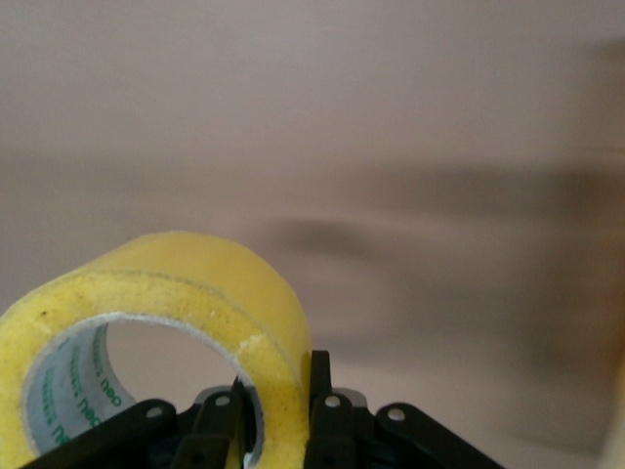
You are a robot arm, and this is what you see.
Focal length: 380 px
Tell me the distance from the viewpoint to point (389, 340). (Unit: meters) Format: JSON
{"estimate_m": 0.287}
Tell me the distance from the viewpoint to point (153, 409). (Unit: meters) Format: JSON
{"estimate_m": 0.110}
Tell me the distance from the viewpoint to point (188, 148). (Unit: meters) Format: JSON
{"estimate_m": 0.268}
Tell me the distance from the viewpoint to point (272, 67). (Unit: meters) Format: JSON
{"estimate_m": 0.238}
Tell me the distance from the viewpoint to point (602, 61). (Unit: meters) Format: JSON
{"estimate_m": 0.202}
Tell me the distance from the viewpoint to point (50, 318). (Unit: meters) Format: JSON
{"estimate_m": 0.114}
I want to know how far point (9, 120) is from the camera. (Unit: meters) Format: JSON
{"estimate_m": 0.290}
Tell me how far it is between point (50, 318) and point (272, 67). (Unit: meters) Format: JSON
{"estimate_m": 0.189}
